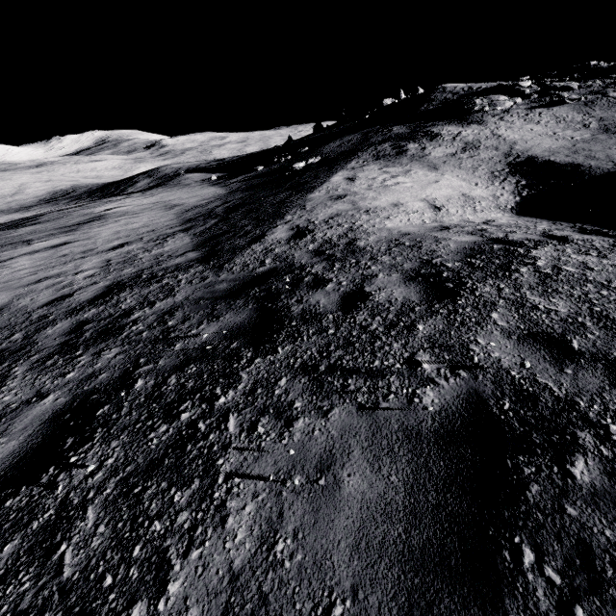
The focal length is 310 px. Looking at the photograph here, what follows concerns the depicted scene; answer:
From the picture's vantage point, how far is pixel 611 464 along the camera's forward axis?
5.29ft

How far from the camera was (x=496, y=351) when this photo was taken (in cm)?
255

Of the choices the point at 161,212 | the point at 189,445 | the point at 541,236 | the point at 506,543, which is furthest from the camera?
the point at 161,212

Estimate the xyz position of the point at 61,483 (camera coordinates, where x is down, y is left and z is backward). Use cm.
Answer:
(122, 171, -214)

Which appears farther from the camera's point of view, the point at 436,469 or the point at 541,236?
the point at 541,236

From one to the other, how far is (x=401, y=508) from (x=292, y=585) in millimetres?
631

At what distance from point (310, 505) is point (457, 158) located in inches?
644

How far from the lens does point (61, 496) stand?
204 cm

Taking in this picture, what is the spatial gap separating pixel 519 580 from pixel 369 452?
0.84 meters

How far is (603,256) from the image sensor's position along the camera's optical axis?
3.98 metres

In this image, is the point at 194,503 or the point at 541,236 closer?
the point at 194,503

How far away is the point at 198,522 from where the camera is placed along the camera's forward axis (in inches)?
67.8

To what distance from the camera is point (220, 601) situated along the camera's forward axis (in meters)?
1.39

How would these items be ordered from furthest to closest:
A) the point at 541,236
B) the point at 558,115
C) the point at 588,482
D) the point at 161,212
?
the point at 558,115
the point at 161,212
the point at 541,236
the point at 588,482

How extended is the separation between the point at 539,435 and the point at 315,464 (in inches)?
53.0

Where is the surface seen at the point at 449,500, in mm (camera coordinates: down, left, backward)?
(994, -726, -1586)

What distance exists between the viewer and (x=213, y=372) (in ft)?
9.86

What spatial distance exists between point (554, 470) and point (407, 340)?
1437 mm

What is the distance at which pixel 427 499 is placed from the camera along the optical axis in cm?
161

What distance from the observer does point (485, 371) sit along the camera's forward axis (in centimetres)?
237

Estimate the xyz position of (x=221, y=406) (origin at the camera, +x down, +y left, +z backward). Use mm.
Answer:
(813, 710, -2537)

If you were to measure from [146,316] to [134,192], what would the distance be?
25599 millimetres
